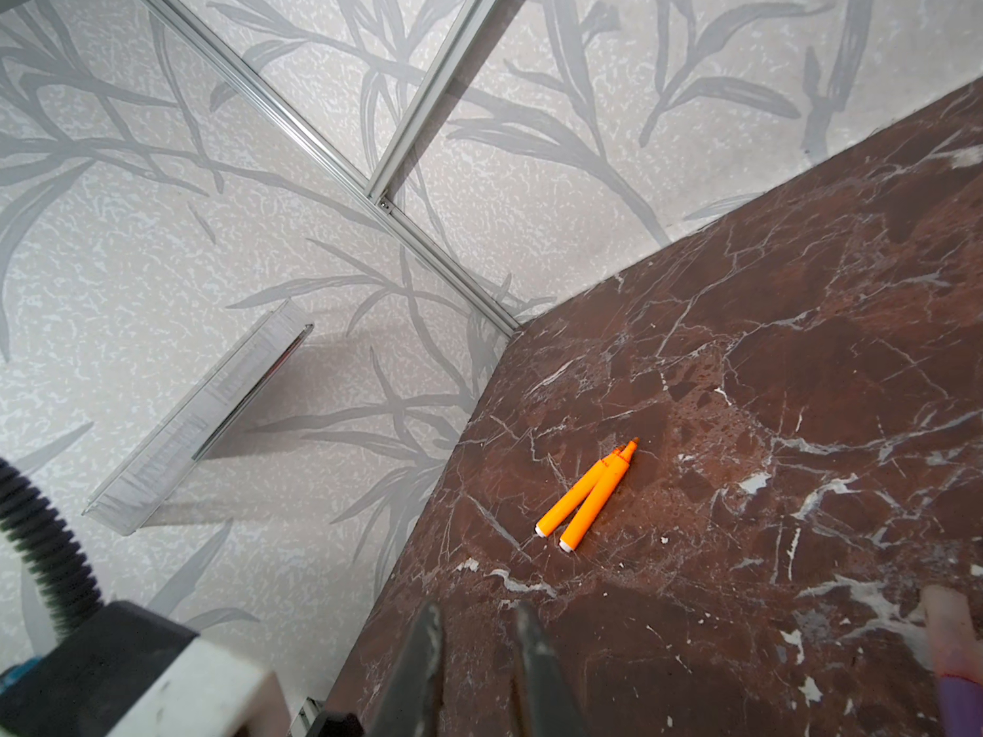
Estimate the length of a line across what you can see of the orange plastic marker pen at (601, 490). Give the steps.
Physical span ≈ 11.4 cm
Edge pixels: (566, 551), (629, 443)
Span in pixels = √((629 - 566)² + (551 - 443)²) = 125 px
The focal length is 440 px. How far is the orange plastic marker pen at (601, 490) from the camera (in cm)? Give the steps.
Distance from the camera = focal length · physical span / span in pixels = 440 · 11.4 / 125 = 40.1 cm
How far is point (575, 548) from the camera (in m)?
0.421
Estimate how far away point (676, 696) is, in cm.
27.7
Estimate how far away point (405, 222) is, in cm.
90.8
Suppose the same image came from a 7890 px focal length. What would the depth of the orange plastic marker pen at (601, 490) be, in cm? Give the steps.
Distance from the camera = focal length · physical span / span in pixels = 7890 · 11.4 / 125 = 719.6 cm
